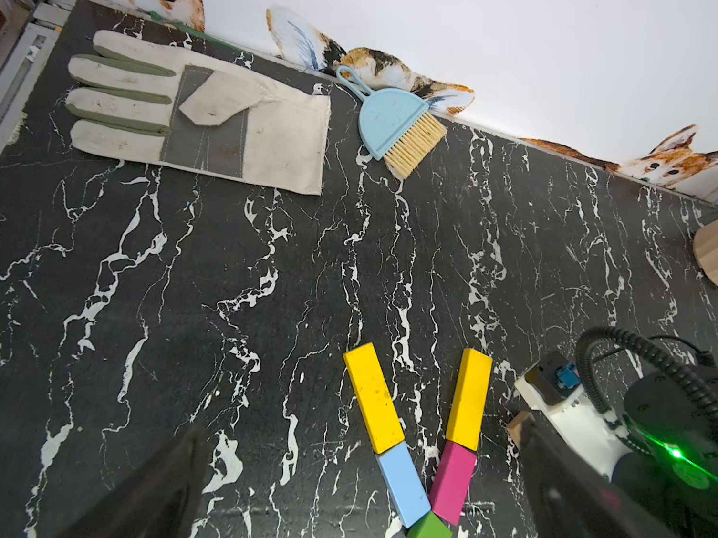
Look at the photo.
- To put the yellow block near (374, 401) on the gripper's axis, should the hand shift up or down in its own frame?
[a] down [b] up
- [a]
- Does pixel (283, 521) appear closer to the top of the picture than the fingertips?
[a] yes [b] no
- [b]
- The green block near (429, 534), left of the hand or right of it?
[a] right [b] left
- [a]
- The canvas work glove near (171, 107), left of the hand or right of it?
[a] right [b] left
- [b]
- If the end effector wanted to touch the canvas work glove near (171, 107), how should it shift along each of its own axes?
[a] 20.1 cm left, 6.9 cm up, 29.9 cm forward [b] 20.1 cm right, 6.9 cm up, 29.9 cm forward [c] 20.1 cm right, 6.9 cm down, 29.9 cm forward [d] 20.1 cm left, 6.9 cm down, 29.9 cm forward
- [a]
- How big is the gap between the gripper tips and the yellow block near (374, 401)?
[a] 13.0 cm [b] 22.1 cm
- [b]
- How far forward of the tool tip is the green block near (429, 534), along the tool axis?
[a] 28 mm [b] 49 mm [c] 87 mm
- [c]
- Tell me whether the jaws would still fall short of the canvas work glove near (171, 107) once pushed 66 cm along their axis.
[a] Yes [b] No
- [b]
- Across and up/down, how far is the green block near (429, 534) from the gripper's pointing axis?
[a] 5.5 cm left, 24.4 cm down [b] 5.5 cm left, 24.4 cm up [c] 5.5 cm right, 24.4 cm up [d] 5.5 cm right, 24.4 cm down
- [d]
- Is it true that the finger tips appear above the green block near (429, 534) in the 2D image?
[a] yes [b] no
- [a]
